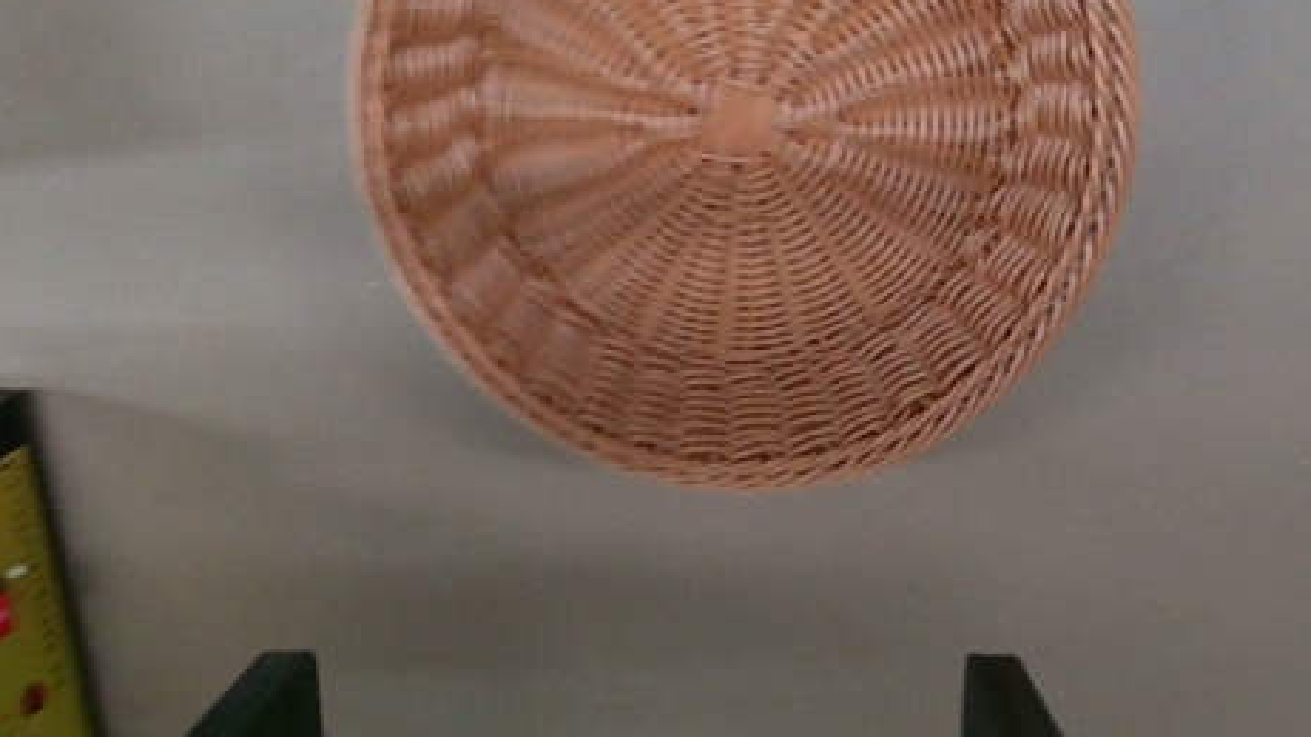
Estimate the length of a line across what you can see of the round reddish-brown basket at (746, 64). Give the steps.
Real size: about 28.6 cm
Edge pixels: (356, 92), (1133, 92)
Apparent size = 1133 - 356 = 777 px
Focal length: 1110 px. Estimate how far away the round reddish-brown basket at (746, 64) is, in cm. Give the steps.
Distance from the camera = focal length * real size / apparent size = 1110 * 28.6 / 777 = 40.9 cm
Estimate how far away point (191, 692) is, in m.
0.564
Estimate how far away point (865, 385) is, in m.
0.466
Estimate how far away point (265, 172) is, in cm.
47.9
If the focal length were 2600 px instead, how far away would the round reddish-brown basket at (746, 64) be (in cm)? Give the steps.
Distance from the camera = focal length * real size / apparent size = 2600 * 28.6 / 777 = 95.7 cm
